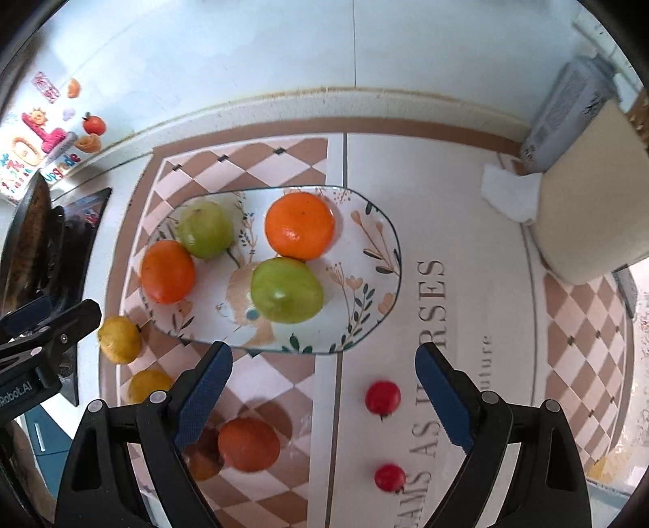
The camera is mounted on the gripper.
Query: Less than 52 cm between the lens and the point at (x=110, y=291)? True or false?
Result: true
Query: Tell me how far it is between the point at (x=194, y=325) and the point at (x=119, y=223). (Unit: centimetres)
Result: 24.8 cm
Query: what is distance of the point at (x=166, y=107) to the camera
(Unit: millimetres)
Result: 259 mm
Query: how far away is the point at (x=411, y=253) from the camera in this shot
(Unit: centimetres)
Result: 24.0 cm
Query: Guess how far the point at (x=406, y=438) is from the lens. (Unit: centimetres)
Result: 19.3 cm
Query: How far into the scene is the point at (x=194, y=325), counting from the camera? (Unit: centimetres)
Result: 22.4 cm
